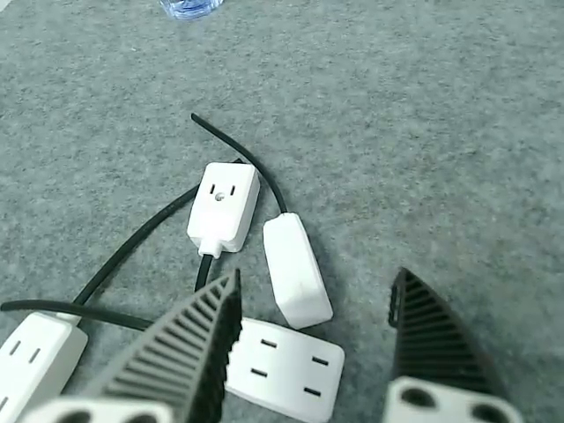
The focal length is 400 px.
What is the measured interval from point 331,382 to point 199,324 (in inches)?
3.04

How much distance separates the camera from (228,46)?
0.336 metres

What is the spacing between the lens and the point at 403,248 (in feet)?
0.678

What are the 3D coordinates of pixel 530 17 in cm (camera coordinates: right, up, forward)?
(19.8, 15.4, 31.3)

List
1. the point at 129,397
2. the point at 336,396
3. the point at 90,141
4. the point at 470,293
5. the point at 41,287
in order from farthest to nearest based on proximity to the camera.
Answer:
the point at 90,141 → the point at 41,287 → the point at 470,293 → the point at 336,396 → the point at 129,397

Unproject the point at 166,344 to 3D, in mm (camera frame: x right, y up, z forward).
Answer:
(-26, -30, 92)

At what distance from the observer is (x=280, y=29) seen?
0.342 meters

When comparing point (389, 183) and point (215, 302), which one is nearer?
point (215, 302)

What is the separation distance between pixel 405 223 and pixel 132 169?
17.6cm

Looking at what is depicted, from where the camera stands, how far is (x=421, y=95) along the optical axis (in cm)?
27.3

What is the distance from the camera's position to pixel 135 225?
0.776ft

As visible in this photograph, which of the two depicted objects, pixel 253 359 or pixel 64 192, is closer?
pixel 253 359

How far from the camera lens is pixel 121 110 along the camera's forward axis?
0.992 feet

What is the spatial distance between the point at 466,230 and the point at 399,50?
0.165 m

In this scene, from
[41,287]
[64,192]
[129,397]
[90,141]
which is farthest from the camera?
[90,141]

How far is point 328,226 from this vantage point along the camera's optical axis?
0.220 metres

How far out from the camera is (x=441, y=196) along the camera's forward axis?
223mm

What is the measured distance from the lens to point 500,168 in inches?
9.04

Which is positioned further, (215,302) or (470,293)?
(470,293)

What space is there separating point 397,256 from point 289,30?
0.752 feet

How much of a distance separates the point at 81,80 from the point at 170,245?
0.196 m

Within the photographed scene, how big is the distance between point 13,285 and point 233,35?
0.832ft

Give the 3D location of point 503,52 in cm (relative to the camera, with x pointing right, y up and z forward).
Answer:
(16.3, 11.7, 29.0)
